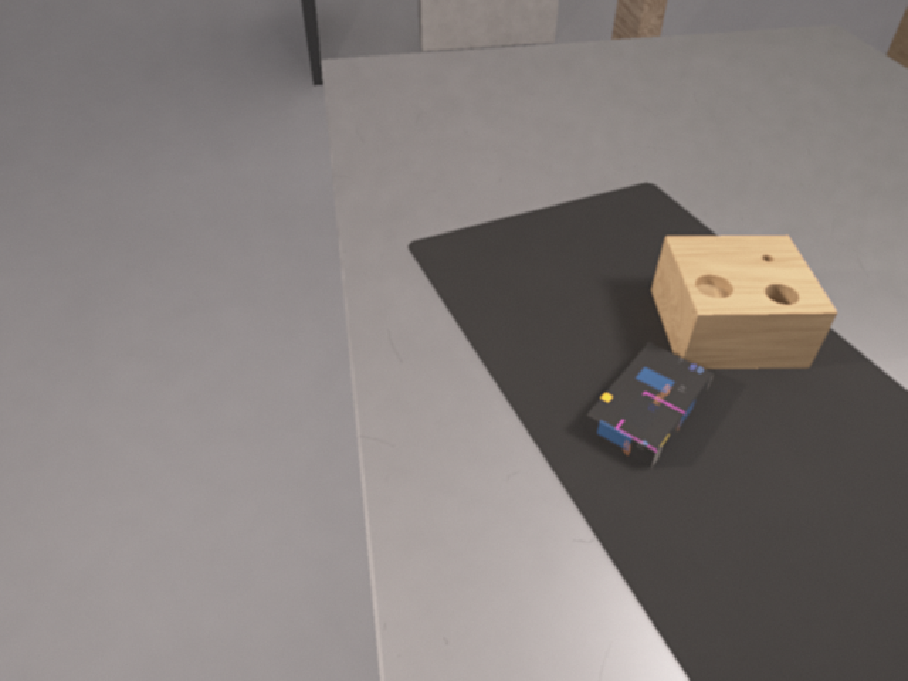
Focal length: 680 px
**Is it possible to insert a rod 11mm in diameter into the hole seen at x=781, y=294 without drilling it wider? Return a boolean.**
True

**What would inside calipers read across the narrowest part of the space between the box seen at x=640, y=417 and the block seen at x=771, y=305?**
5mm

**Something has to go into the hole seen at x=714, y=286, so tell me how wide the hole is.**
23mm

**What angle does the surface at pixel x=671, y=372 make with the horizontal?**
0 degrees

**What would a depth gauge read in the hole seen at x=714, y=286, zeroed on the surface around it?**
8mm

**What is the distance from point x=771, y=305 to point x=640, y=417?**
109mm

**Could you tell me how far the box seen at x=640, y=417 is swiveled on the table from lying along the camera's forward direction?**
39 degrees

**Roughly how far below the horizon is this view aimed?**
44 degrees

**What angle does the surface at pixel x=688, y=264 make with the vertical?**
90 degrees

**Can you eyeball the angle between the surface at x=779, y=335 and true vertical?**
0 degrees

